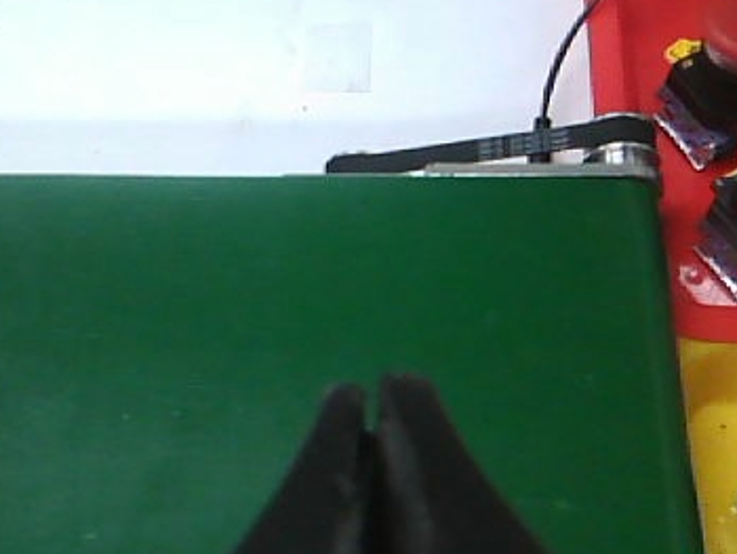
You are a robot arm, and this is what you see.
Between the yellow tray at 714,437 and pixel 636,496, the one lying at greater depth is the yellow tray at 714,437.
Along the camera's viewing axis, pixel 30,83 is 462 mm out.
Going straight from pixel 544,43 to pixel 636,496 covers 231 mm.
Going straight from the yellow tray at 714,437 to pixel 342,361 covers 139 mm.
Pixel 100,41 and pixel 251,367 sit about 223 mm from each other.
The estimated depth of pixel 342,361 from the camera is 317 mm.
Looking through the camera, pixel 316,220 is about 339 mm away.
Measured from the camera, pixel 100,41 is 471 mm away.
